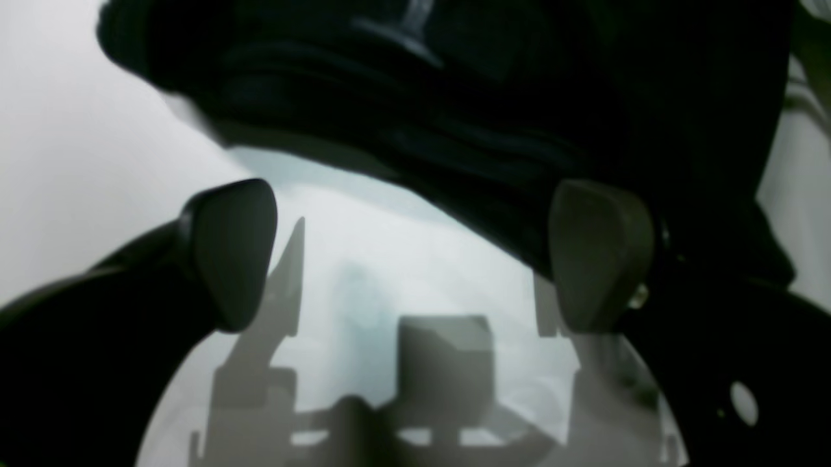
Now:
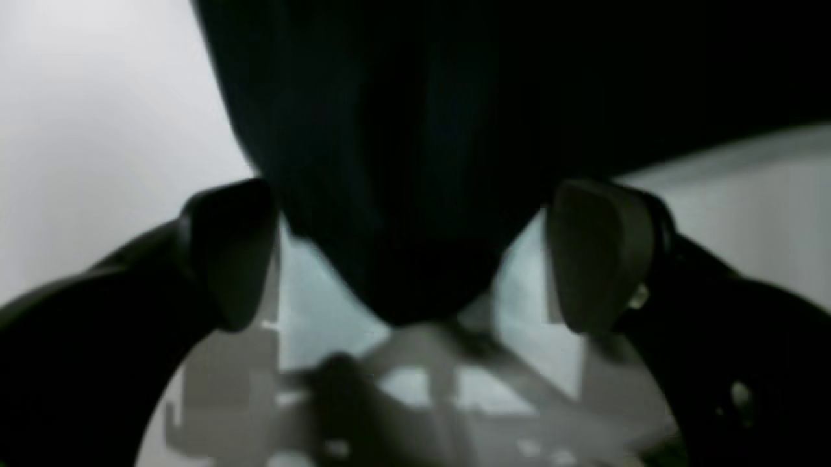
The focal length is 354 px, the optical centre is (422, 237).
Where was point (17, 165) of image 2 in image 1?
[134, 173]
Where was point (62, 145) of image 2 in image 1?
[175, 159]
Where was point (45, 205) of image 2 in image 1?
[154, 207]
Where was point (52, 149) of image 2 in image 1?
[166, 161]
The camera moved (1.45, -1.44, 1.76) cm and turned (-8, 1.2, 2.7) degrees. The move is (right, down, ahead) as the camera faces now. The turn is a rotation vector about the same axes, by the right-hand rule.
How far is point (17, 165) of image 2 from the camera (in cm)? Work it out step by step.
In image 1: (134, 173)
Lens distortion: too large to triangulate
Depth by eye ~ 10.8 cm
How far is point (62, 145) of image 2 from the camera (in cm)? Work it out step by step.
In image 1: (175, 159)
Lens distortion: small
Without the rotation = (175, 159) rotated by (8, -1.2, -2.7) degrees = (149, 116)
Shift in x = 149 - 62 = 87 px
Pixels from centre = 149 - 422 = -273 px
Depth = (focal length * move right - pixels from centre * move ahead) / shift = (354 * 1.45 - (-273) * 1.76) / 87 = (513.3 - (-480.48)) / 87 = 993.78 / 87 = 11.4 cm
